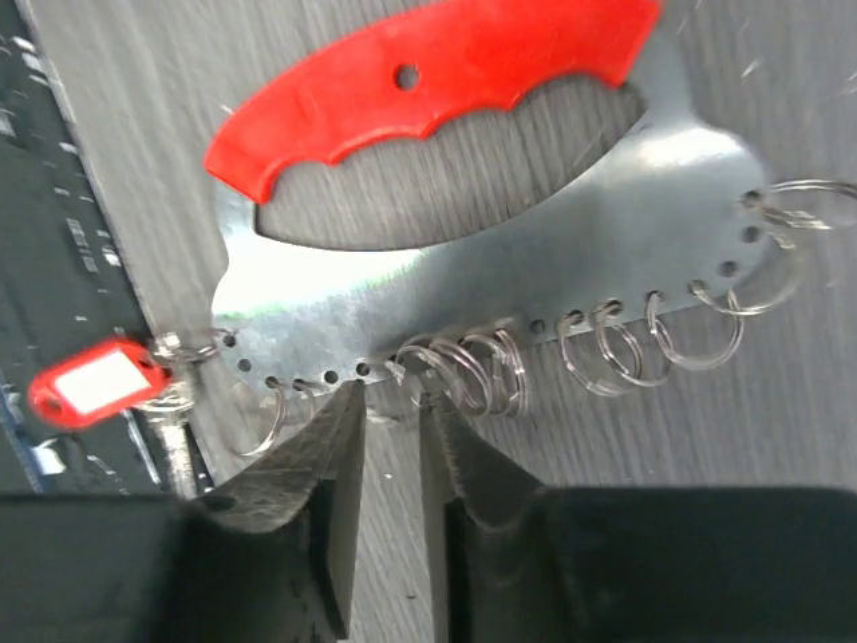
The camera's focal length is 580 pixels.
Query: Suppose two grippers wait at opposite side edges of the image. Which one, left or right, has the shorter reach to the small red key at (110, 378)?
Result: left
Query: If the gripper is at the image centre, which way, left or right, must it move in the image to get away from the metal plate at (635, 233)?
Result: left
